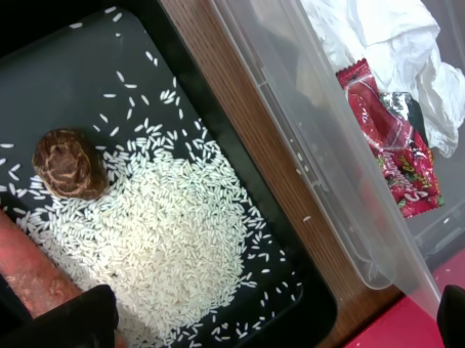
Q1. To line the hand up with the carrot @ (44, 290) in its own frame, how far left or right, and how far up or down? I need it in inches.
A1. 5.4 left, 2.7 down

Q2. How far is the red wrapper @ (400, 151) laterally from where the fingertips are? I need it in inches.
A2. 3.4 right

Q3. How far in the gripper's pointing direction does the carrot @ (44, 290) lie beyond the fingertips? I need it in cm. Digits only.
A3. 7.5

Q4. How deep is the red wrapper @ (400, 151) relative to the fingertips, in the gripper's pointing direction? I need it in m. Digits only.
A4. 0.153

